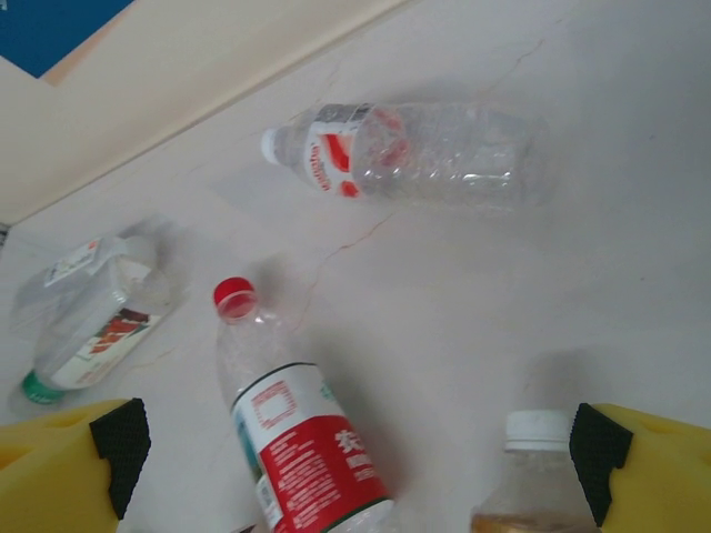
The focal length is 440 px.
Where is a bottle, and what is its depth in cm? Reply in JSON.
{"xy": [317, 480], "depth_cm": 21.9}
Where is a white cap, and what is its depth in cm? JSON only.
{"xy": [531, 430], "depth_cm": 19.0}
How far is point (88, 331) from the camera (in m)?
0.376
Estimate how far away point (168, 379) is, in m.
0.388
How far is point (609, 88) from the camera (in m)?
0.275
